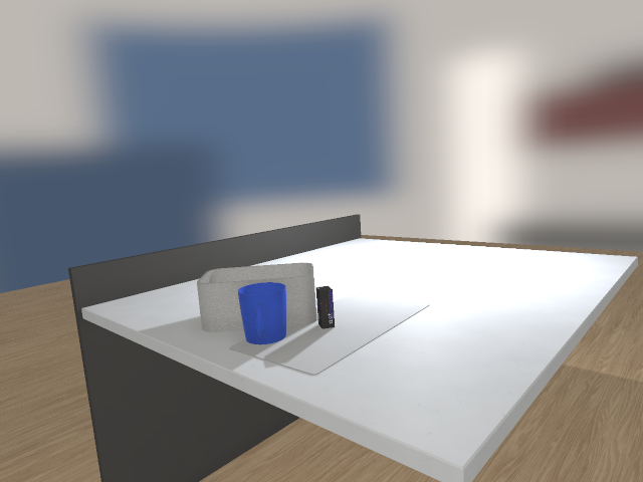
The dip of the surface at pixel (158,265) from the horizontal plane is 90 deg.
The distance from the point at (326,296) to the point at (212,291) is 22.4 cm.
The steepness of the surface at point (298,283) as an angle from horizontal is 90 deg.
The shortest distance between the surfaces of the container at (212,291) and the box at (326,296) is 1.5 cm.
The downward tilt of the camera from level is 9 deg.
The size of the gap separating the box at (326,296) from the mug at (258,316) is 6.4 cm.
